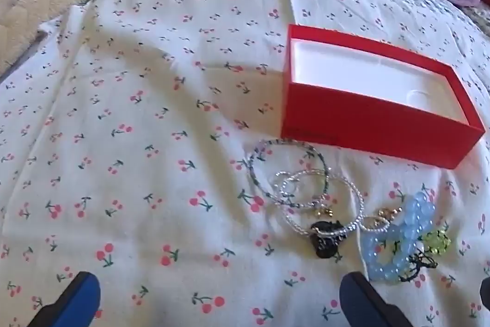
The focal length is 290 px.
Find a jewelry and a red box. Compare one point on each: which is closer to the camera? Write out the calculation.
Jewelry: pixel (284, 201), depth ≈ 19.0 cm
Red box: pixel (357, 96), depth ≈ 16.5 cm
Comparison: 16.5 < 19.0
Closer: red box
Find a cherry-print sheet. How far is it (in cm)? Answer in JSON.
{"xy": [105, 159], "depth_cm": 21.9}
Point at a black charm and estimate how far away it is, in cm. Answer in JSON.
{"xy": [326, 247], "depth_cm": 17.3}
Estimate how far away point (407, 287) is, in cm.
15.4
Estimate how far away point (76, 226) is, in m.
0.19
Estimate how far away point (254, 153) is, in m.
0.21
